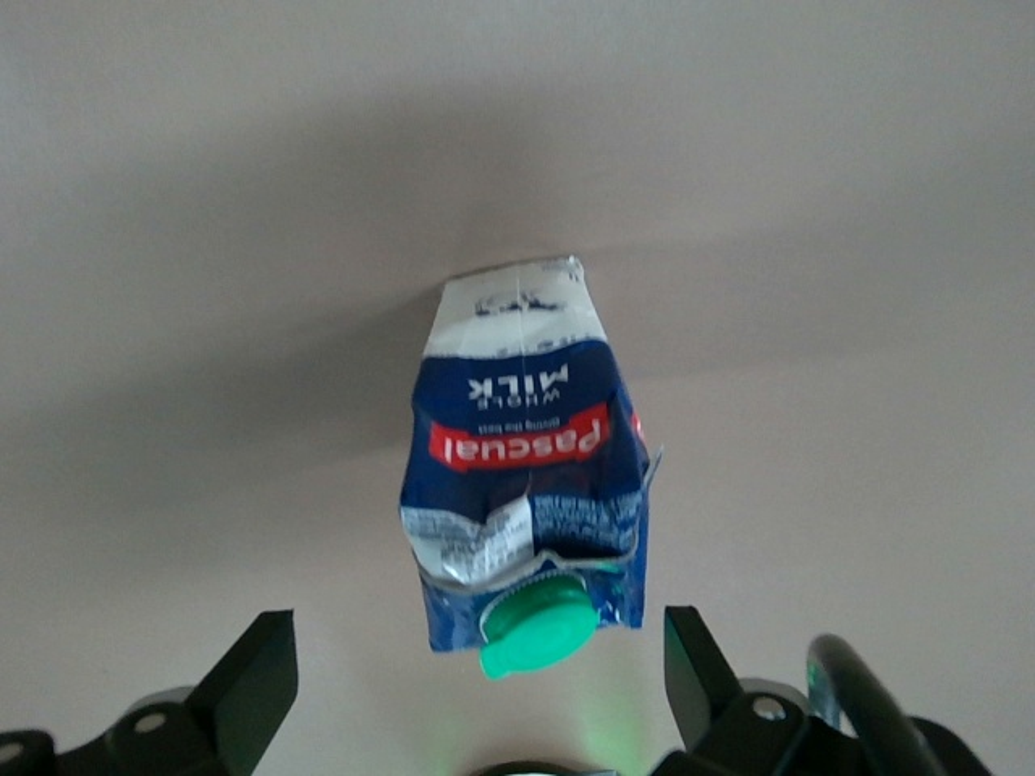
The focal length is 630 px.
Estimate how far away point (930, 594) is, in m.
0.461
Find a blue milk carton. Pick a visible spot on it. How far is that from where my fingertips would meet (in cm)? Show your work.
Where the fingertips would meet: pixel (480, 618), depth ≈ 16.4 cm
Blue milk carton: pixel (523, 505), depth ≈ 15.8 cm
Ahead = object depth − fingertip depth = 15.8 − 16.4 = -0.6 cm
Right of the fingertips ≈ 1.1 cm
Down from the fingertips ≈ -3.1 cm
Straight-line distance = √(ahead² + right² + down²) = √((-0.6)² + 1.1² + (-3.1)²) = 3.3 cm
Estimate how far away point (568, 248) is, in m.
0.321
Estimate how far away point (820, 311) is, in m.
0.344
